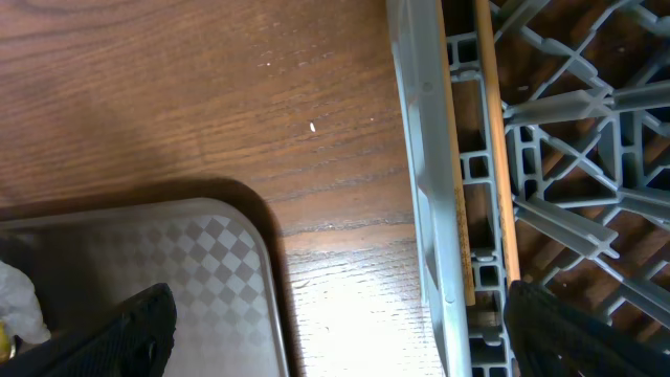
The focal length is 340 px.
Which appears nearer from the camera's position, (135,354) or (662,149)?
(135,354)

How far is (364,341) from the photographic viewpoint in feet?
0.81

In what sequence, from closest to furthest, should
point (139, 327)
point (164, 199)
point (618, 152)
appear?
1. point (139, 327)
2. point (618, 152)
3. point (164, 199)

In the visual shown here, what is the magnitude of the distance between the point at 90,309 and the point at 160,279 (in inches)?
3.09

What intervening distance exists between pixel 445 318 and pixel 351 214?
0.11 meters

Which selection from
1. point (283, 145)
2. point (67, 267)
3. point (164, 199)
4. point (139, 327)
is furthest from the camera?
point (67, 267)

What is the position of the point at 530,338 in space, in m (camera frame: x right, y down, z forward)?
(0.050, 0.038, 0.084)

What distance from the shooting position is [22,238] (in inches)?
11.42

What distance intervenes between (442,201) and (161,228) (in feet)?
0.73

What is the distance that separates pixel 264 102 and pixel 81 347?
0.642 feet

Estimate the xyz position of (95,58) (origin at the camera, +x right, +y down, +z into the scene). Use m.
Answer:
(-0.180, -0.099, 0.257)

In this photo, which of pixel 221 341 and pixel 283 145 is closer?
pixel 283 145

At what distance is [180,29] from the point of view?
0.24 m

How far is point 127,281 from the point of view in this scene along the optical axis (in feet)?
0.91

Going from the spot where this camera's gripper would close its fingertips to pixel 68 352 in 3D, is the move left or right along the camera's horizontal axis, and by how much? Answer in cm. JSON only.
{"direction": "left", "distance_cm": 4.6}

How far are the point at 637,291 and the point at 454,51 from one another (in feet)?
0.55

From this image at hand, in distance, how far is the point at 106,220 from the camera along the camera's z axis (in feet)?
0.89

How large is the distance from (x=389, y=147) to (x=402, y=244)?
6.7 cm

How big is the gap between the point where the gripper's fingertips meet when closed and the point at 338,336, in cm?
17.3

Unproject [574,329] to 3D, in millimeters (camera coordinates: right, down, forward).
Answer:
(50, 29, 69)

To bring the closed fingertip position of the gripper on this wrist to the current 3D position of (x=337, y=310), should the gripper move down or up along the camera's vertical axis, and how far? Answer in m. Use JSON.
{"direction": "down", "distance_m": 0.055}

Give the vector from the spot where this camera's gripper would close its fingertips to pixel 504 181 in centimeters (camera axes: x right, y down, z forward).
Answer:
(9.6, -3.8, 9.3)

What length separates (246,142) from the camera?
24.3 cm

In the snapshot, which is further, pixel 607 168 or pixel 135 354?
pixel 607 168

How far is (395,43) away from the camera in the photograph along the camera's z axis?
208 mm

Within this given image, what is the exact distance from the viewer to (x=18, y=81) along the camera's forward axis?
273 mm

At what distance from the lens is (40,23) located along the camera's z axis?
0.860ft
